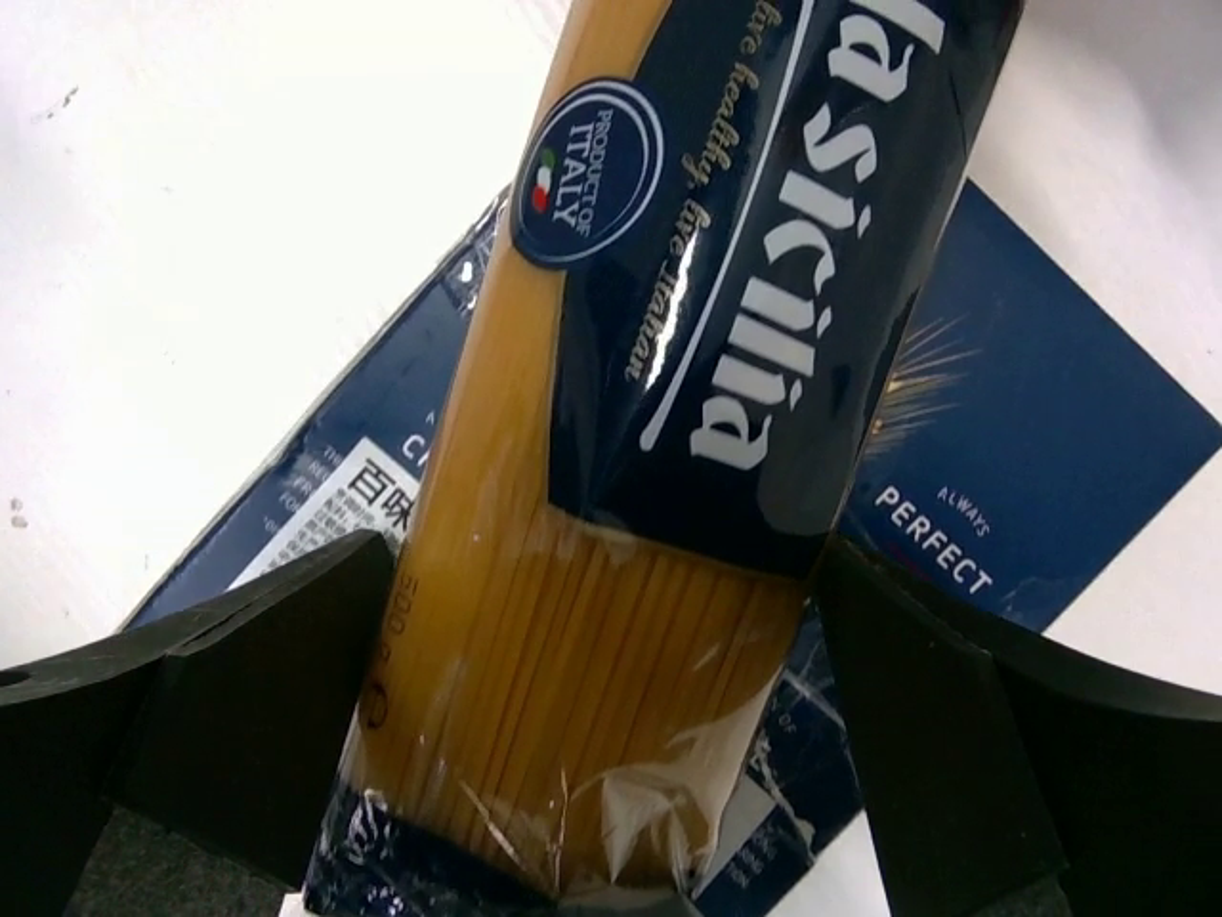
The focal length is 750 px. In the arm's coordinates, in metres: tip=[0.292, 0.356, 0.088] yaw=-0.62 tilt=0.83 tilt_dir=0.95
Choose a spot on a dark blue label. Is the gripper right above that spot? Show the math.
Dark blue label: at (745, 291)
Where the gripper would land: (598, 549)
Offset right in the image ≈ 0.023 m
Offset up in the image ≈ 0.045 m
Image right, in the arm's axes = (cos(yaw), sin(yaw)) = (cos(-0.62), sin(-0.62)) = (0.814, -0.581)
Image up, in the arm's axes = (-sin(yaw), cos(yaw)) = (0.581, 0.814)
Move = offset right · image right + offset up · image up = 0.023 · (0.814, -0.581) + 0.045 · (0.581, 0.814) = (0.045, 0.023) m
Goal = tip + move = (0.292, 0.356) + (0.045, 0.023) = (0.337, 0.379) m
Length of the move = √(0.045² + 0.023²) = 0.051 m
Lined up (within 0.02 m)? 0.051 ≥ 0.02, so no
